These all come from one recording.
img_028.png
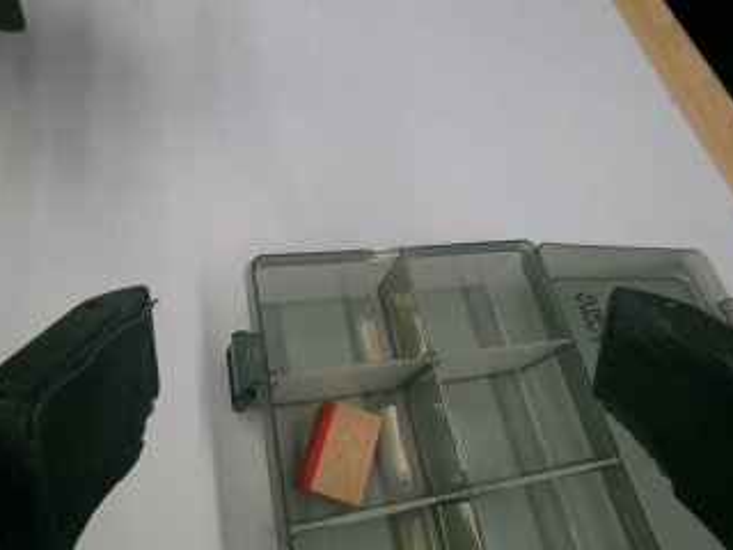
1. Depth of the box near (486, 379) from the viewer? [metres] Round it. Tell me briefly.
The box near (486, 379) has a depth from the camera of 0.24 m.
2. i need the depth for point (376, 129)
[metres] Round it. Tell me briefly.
The z-distance from the camera to point (376, 129) is 0.30 m.
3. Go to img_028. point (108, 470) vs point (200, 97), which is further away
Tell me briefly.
Comparing point (200, 97) and point (108, 470), the more distant object is point (200, 97).
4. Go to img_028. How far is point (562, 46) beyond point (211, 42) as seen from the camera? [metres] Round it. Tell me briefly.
Point (562, 46) is more remote from the camera than point (211, 42) by 0.10 m.
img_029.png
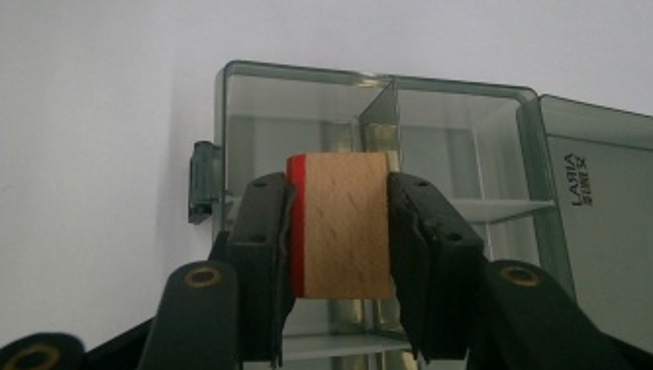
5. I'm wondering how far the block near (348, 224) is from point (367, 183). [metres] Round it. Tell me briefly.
Taking depth into account, point (367, 183) and the block near (348, 224) are 0.01 m apart.
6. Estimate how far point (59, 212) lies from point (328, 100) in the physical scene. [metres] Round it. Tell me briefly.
As the crow flies, point (328, 100) to point (59, 212) is 0.11 m.
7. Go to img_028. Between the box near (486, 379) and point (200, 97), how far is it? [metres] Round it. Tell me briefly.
Point (200, 97) and the box near (486, 379) are 0.21 m apart.
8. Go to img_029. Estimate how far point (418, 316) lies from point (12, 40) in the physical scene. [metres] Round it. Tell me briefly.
Straight-line distance, point (12, 40) to point (418, 316): 0.19 m.
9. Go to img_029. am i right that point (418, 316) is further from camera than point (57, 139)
Nope.
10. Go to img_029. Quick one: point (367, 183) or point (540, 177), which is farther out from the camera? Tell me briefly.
Comparing point (367, 183) and point (540, 177), the more distant object is point (540, 177).
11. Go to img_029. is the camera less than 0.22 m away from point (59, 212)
Yep.
